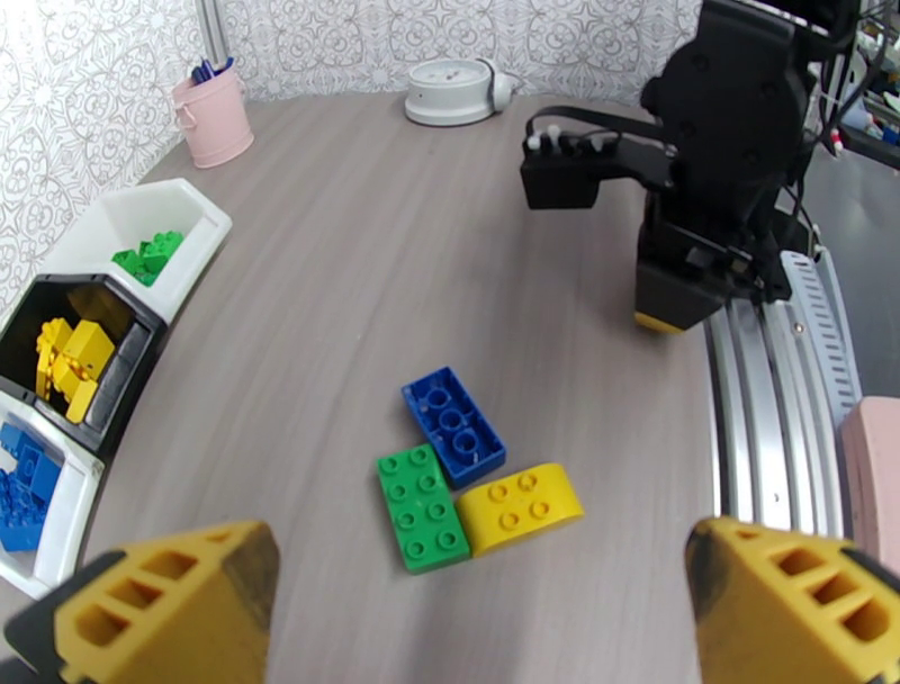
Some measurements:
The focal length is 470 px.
side shift to align with the blue brick seen at <470, 450> = 0.1 inches to the left
jaw tips to the blue brick seen at <470, 450> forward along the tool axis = 5.0 inches
fingertip-to-yellow brick seen at <516, 506> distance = 5.4 inches
the green brick seen at <429, 532> L/R of the gripper = Left
the green brick seen at <429, 532> approach-axis distance ahead of gripper = 3.4 inches
